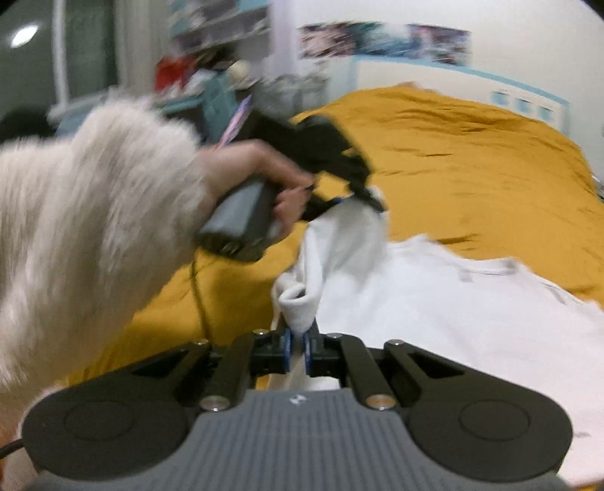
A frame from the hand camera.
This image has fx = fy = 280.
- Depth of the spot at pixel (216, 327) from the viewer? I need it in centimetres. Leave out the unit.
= 31
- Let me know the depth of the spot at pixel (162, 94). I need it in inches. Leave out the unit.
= 85
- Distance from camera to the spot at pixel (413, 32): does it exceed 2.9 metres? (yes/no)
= no
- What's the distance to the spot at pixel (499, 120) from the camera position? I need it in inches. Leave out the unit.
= 48
